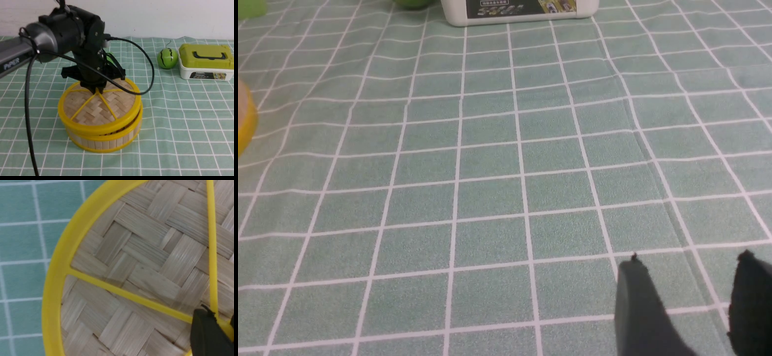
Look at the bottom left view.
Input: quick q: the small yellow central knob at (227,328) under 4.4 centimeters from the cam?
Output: No.
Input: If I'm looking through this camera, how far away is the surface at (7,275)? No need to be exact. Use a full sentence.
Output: In this image, the depth of the surface at (7,275) is roughly 25 centimeters.
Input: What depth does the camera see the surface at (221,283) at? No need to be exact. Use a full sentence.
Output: Measured from the camera, the surface at (221,283) is 11 centimeters away.
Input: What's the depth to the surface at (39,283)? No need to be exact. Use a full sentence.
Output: The z-distance from the camera to the surface at (39,283) is 24 centimeters.
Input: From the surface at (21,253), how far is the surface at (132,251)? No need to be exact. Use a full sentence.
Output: The direct distance between the surface at (21,253) and the surface at (132,251) works out to 16 centimeters.
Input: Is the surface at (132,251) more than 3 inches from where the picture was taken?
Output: Yes.
